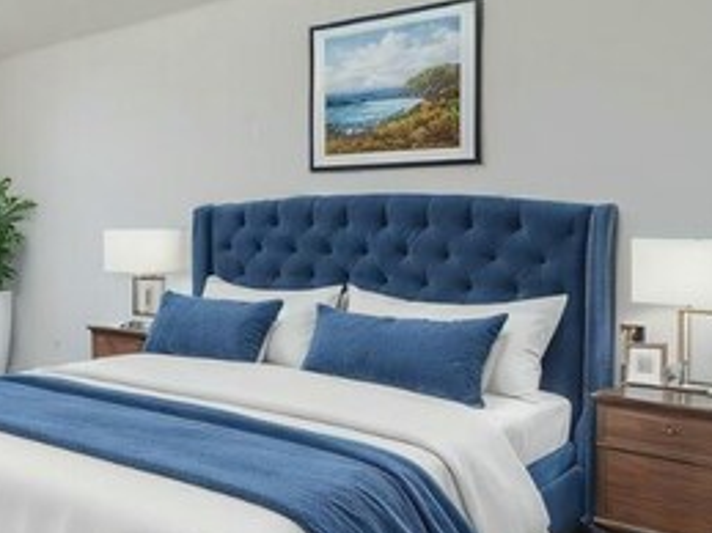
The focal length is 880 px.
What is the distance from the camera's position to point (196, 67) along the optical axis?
16.7 ft

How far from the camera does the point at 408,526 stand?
232 cm

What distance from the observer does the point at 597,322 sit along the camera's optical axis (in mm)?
3740

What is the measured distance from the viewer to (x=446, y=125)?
4220mm

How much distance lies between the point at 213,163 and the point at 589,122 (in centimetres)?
209

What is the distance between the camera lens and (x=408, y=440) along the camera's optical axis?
269 centimetres

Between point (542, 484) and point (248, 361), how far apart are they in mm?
1397

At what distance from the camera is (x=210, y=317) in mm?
4134

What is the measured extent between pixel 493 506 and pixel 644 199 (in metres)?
1.58

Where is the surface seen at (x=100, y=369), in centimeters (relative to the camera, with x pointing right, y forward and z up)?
(-111, 368, -45)

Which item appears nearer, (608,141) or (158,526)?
(158,526)

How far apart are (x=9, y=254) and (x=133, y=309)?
4.20 ft

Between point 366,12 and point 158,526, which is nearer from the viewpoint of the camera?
point 158,526

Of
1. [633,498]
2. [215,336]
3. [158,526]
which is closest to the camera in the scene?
[158,526]

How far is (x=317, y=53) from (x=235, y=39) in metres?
0.60

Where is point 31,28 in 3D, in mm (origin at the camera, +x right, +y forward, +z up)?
(-2030, 5342, 1490)

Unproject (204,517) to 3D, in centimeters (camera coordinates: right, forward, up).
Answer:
(-36, 202, -59)

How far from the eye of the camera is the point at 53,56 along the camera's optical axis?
583 centimetres

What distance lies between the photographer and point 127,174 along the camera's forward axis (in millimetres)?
5437

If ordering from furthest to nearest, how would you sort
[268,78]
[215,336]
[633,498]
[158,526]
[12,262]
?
[12,262], [268,78], [215,336], [633,498], [158,526]

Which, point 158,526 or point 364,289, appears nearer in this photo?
point 158,526

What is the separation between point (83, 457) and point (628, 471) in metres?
1.96

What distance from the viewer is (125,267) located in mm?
4845
